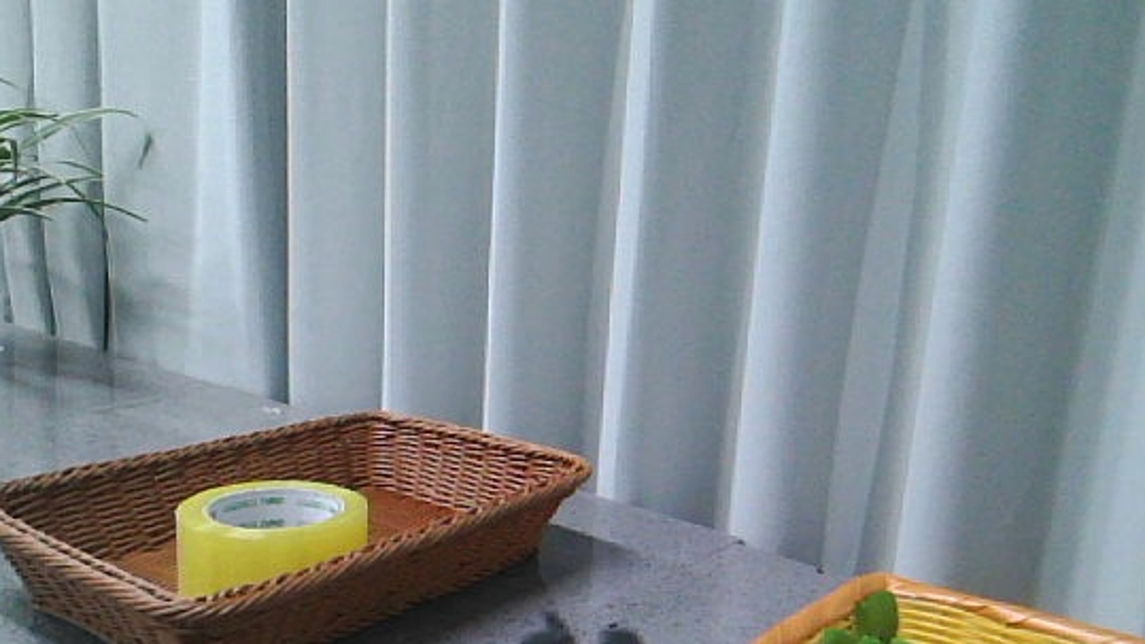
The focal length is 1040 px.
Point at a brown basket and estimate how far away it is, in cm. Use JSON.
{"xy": [73, 560], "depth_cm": 53.0}
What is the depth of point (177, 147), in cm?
117.4
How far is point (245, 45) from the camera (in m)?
1.06
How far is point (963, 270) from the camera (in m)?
0.69
